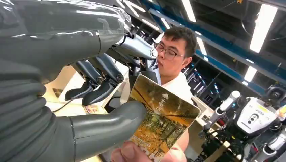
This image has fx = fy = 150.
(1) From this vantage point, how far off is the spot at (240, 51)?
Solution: about 365 centimetres
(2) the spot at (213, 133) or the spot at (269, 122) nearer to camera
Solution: the spot at (269, 122)
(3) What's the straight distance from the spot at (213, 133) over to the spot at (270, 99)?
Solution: about 75 centimetres
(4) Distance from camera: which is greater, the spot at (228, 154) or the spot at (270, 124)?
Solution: the spot at (228, 154)
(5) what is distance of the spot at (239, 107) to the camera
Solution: about 167 centimetres
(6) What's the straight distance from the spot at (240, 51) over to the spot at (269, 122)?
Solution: about 277 centimetres
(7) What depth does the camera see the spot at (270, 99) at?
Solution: about 157 centimetres
